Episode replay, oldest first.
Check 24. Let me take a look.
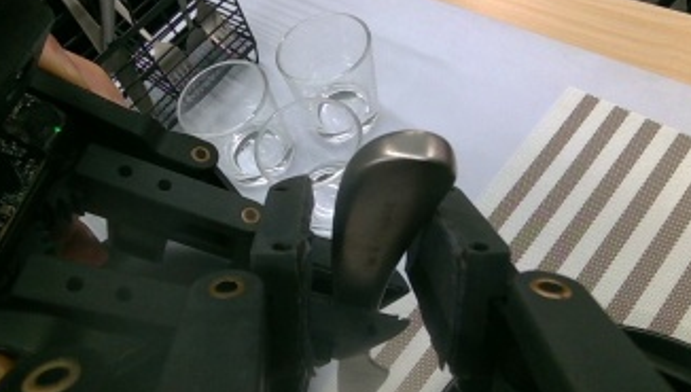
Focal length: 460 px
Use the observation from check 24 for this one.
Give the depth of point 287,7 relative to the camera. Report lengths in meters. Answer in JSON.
{"value_m": 0.505}
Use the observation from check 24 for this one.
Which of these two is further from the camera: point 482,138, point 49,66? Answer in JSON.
{"value": "point 482,138"}
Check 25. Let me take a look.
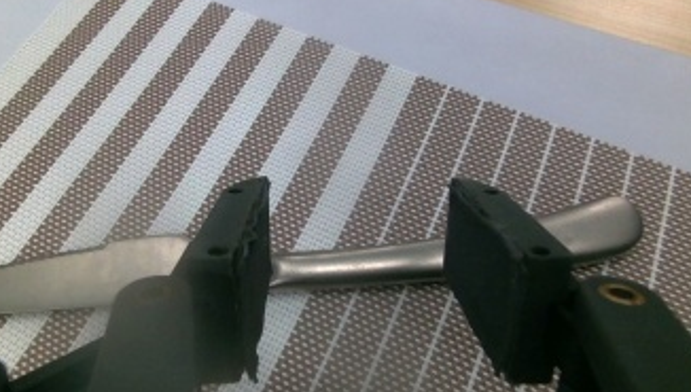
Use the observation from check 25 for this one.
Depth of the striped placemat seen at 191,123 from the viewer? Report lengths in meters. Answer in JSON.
{"value_m": 0.161}
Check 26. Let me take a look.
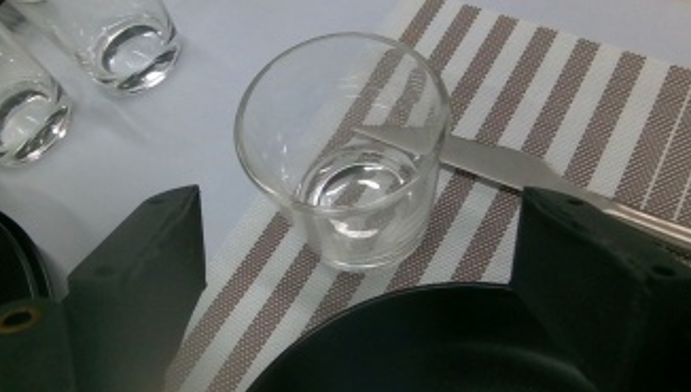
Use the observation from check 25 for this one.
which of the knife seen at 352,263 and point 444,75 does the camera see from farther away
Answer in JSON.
{"value": "point 444,75"}
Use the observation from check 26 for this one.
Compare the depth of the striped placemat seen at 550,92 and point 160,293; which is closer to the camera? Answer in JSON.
{"value": "point 160,293"}
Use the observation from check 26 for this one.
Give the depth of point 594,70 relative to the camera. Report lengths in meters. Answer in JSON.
{"value_m": 0.247}
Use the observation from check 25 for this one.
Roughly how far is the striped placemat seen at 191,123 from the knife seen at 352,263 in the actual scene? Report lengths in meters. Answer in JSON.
{"value_m": 0.076}
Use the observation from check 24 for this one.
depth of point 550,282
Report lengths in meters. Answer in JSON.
{"value_m": 0.073}
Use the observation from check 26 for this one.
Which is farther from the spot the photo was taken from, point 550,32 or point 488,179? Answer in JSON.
{"value": "point 550,32"}
